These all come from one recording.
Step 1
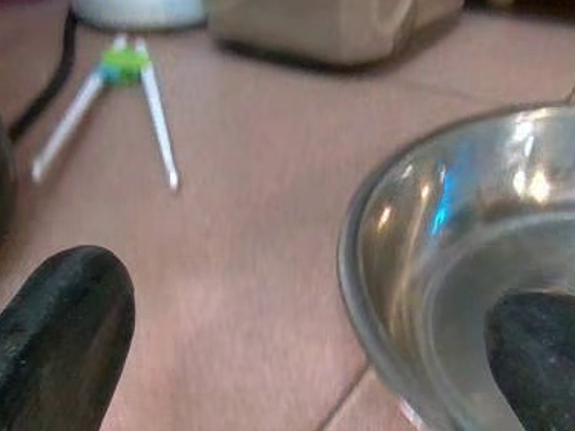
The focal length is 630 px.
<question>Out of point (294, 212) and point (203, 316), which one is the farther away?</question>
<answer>Point (294, 212).</answer>
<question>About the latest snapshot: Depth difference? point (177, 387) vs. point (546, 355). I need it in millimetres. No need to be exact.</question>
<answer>73 mm.</answer>
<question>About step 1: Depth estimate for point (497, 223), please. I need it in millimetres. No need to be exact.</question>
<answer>198 mm.</answer>
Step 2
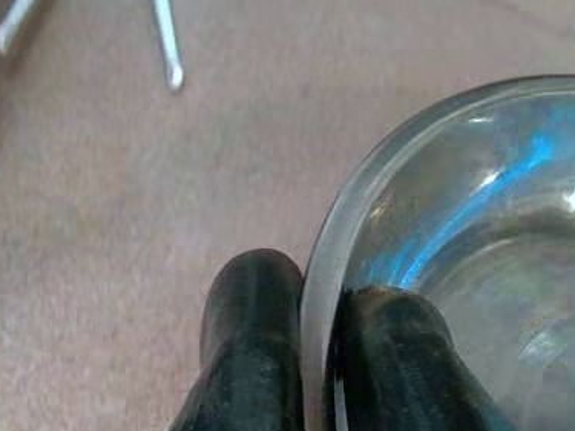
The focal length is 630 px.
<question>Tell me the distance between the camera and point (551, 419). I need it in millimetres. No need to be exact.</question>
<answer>123 mm.</answer>
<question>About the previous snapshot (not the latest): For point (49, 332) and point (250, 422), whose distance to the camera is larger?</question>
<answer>Point (250, 422).</answer>
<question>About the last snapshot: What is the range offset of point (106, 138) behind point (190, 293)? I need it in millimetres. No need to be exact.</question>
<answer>27 mm.</answer>
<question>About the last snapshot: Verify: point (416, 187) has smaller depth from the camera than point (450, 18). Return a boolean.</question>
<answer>True</answer>
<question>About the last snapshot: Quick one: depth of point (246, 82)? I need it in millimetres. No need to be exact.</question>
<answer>188 mm.</answer>
